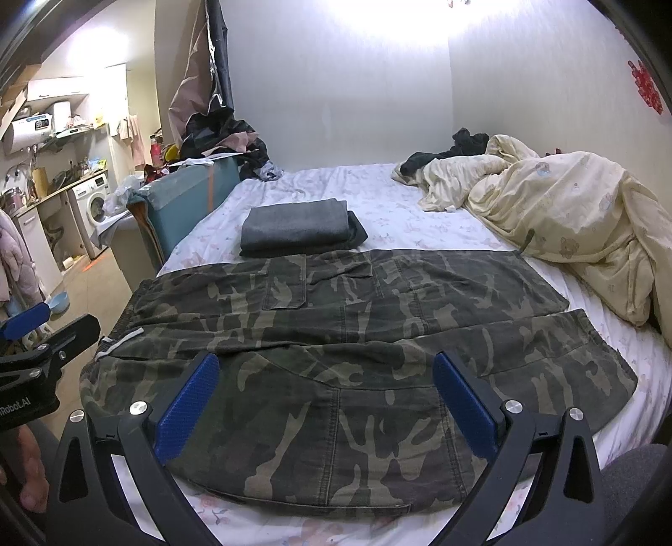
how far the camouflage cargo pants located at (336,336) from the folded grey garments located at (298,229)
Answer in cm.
Approximately 32.1 cm.
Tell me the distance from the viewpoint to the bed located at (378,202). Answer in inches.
Approximately 35.1 in.
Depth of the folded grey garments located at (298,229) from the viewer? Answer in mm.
Approximately 608 mm.
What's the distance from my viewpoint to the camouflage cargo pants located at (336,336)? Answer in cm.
Approximately 37.2 cm.
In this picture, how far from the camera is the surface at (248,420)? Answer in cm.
Approximately 26.3 cm.
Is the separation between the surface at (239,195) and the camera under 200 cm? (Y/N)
Y.
